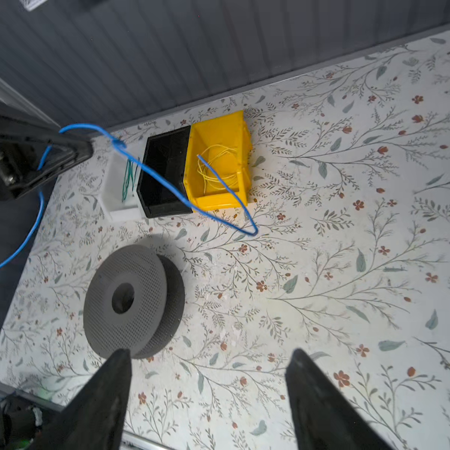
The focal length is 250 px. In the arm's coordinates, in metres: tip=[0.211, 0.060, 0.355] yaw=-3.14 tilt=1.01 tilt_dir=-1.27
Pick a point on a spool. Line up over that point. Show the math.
Spool: pixel (133, 308)
Spot straight below the gripper: (307, 357)
Offset right in the picture ≈ -0.283 m
Offset up in the picture ≈ 0.078 m
Picture right, in the arm's axes = (cos(yaw), sin(yaw)) = (cos(-3.14), sin(-3.14)) = (-1.000, -0.002)
Picture up, in the arm's axes = (-sin(yaw), cos(yaw)) = (0.002, -1.000)
Move = offset right × picture right + offset up × picture up = -0.283 × (-1.000, -0.002) + 0.078 × (0.002, -1.000) = (0.283, -0.077) m
New position = tip + move = (0.211, 0.060) + (0.283, -0.077) = (0.494, -0.017) m
Distance to move = √(0.283² + (-0.077)²) = 0.293 m
Already lined up (within 0.02 m)? 0.293 ≥ 0.02, so no
